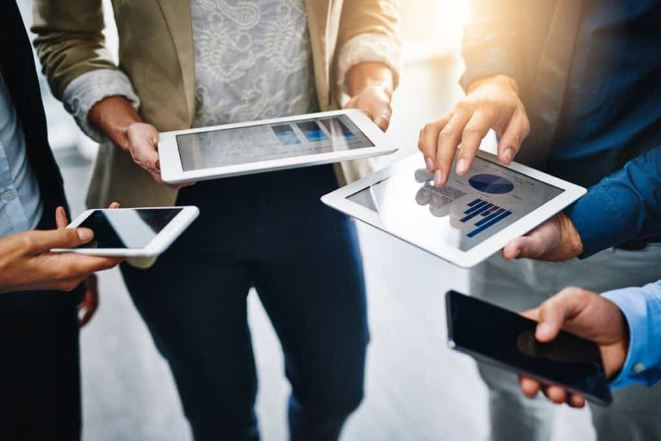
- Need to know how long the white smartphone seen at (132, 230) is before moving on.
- roughly 14.2 cm
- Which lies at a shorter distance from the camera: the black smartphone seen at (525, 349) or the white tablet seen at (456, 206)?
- the black smartphone
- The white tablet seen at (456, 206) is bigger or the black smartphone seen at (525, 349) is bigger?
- the white tablet
